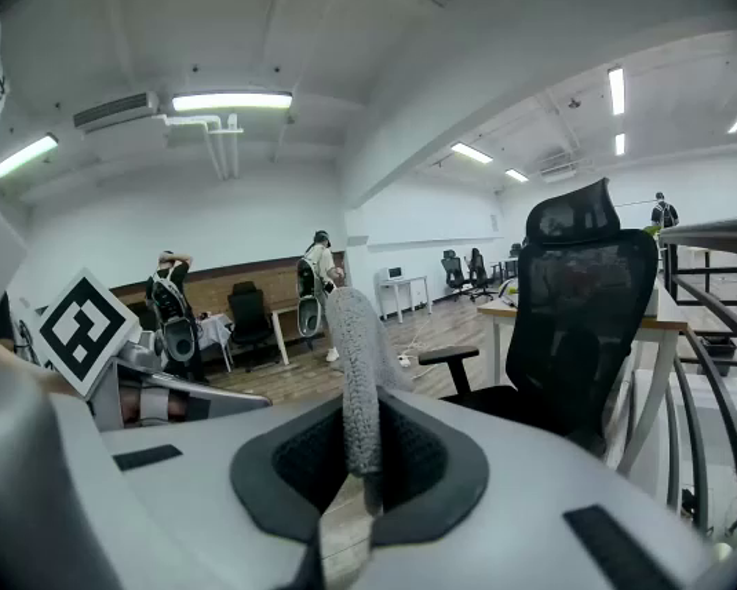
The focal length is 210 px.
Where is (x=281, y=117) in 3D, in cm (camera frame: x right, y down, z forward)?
(-116.4, -235.3, 213.4)

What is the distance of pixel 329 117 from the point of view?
94.63 inches

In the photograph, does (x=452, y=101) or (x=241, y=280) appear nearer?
(x=452, y=101)

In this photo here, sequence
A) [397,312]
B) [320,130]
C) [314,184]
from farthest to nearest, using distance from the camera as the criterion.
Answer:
[397,312] → [314,184] → [320,130]

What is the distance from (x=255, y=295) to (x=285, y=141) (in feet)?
7.820

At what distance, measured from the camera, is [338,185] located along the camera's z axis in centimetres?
334.3

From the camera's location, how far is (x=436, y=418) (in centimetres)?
7.0

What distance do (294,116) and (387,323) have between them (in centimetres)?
336.7

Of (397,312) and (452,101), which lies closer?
(452,101)

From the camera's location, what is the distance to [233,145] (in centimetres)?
180.5

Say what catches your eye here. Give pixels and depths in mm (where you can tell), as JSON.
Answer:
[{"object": "grey cloth", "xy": [354, 386], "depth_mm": 88}, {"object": "chair", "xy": [582, 302]}]

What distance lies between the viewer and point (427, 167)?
3.978 meters

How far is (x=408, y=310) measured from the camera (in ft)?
14.143

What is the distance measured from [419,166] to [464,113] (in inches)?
114.62

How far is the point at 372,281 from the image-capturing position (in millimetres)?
3813

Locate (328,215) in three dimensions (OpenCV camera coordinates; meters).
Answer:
(-0.671, -1.326, 3.312)

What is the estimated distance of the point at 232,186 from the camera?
8.428ft

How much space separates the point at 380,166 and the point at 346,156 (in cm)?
103.2
